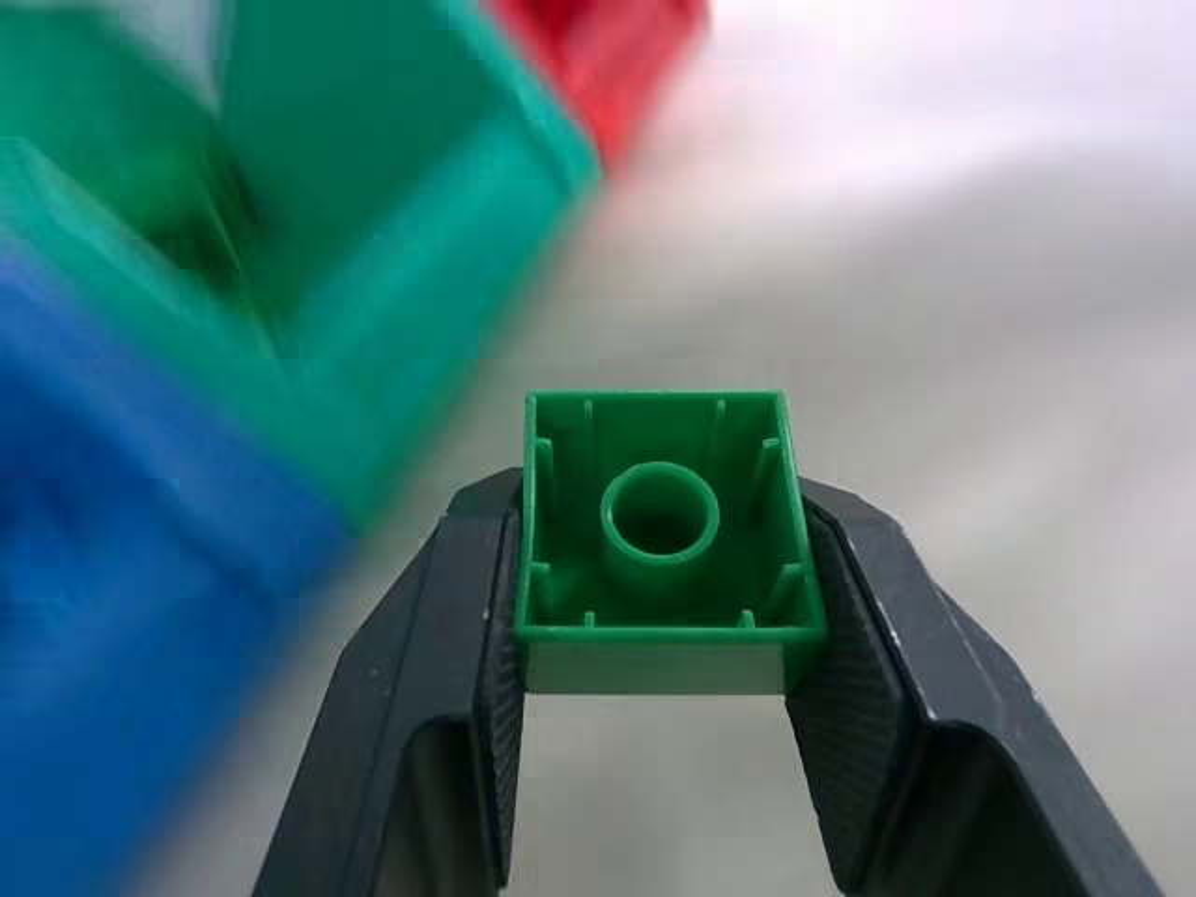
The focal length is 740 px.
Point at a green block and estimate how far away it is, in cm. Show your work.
Location: (669, 583)
Edge pixels: (671, 393), (671, 692)
Apparent span = 692 - 393 = 299 px
True span ≈ 3.3 cm
Depth = focal length × true span / apparent span = 740 × 3.3 / 299 = 8.2 cm
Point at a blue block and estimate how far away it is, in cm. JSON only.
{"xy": [163, 552], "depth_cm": 10.9}
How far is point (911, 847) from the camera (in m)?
0.061
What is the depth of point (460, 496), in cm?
8.1
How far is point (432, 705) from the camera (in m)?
0.058
